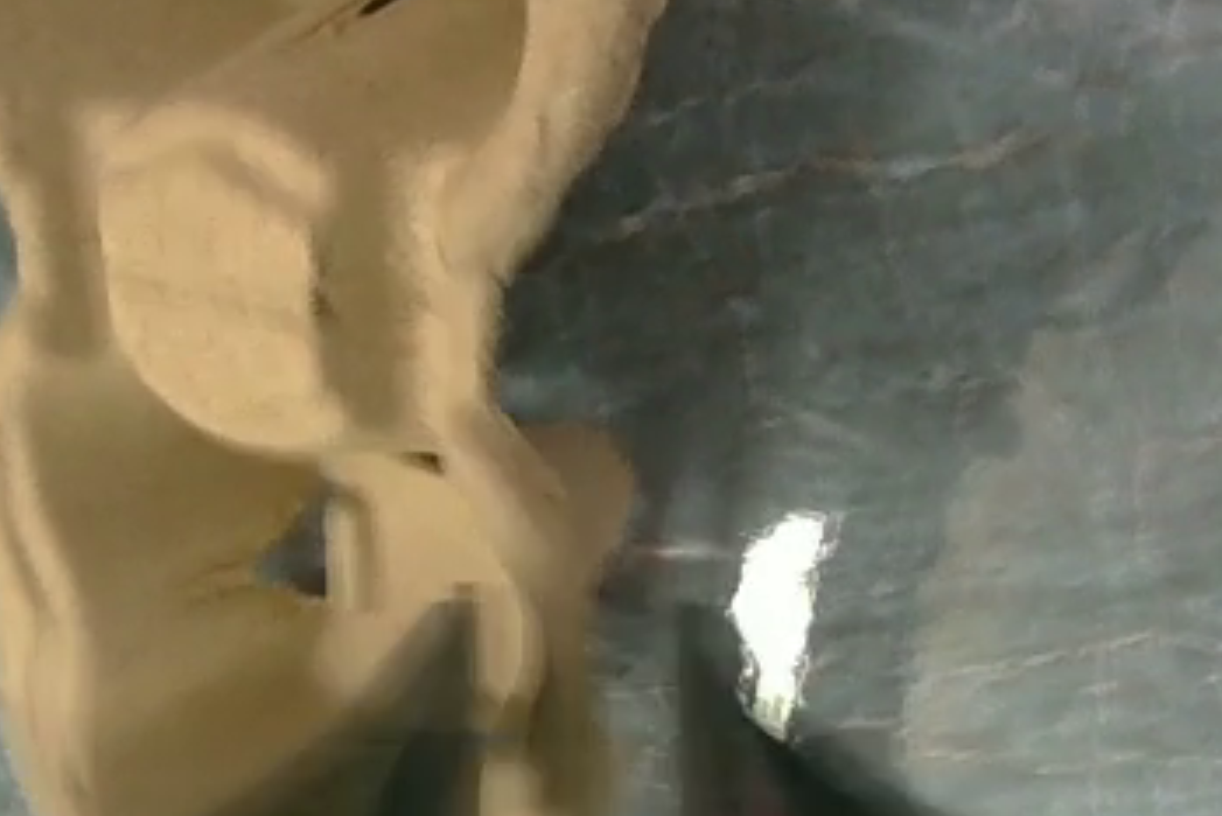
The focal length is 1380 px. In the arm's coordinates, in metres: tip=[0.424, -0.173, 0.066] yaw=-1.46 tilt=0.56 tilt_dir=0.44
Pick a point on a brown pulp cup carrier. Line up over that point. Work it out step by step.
Brown pulp cup carrier: pixel (274, 169)
Where the gripper would land: (650, 467)
Gap right in the picture ≈ -0.026 m
Gap up in the picture ≈ 0.050 m
Picture right, in the arm's axes = (cos(yaw), sin(yaw)) = (cos(-1.46), sin(-1.46)) = (0.111, -0.994)
Picture up, in the arm's axes = (-sin(yaw), cos(yaw)) = (0.994, 0.111)
Move = gap right · picture right + gap up · picture up = -0.026 · (0.111, -0.994) + 0.050 · (0.994, 0.111) = (0.047, 0.031) m
Goal = tip + move = (0.424, -0.173) + (0.047, 0.031) = (0.471, -0.142) m
Length of the move = √(0.047² + 0.031²) = 0.056 m
Already lined up (within 0.02 m)? 0.056 ≥ 0.02, so no
